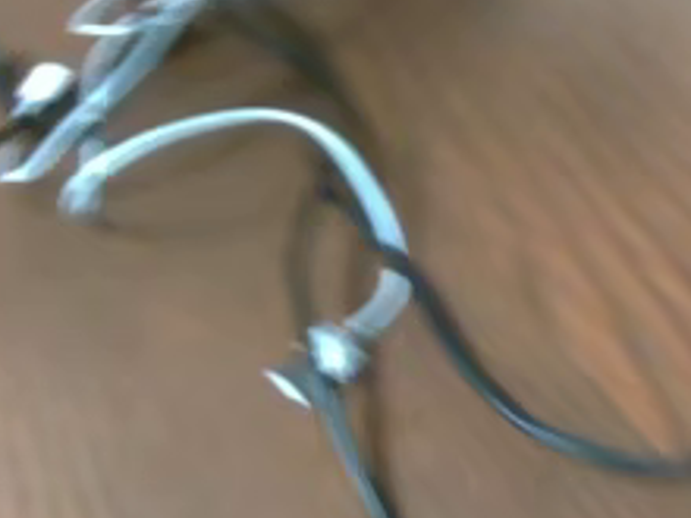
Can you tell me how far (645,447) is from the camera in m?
0.271

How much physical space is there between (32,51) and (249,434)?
0.273 m

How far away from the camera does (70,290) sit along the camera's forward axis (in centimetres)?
39.3

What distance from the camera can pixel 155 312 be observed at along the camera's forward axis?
0.370 metres

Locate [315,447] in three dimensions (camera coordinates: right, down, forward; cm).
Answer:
(-0.8, 5.6, 30.8)

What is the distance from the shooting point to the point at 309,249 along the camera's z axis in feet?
1.212

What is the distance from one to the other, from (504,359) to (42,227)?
203 mm

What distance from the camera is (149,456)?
32.7 cm

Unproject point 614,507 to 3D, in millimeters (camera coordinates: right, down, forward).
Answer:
(71, 66, 262)

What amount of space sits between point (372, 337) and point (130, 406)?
81 mm

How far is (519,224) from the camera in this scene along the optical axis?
34.6cm

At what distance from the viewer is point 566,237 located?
0.335 metres

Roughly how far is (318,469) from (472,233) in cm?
9.9

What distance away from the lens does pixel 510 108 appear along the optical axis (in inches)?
15.34

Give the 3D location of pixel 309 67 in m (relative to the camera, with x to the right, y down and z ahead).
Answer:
(-0.013, -0.080, 0.448)

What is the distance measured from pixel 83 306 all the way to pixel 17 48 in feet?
0.631

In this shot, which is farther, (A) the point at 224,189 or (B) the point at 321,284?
(A) the point at 224,189

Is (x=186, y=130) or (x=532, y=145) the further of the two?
(x=186, y=130)

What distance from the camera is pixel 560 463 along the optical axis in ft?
0.909

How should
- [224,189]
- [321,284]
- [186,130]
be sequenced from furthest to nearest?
1. [186,130]
2. [224,189]
3. [321,284]

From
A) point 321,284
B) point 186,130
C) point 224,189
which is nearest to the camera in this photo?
point 321,284

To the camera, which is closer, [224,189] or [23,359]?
[23,359]

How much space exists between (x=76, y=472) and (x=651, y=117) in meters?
0.228
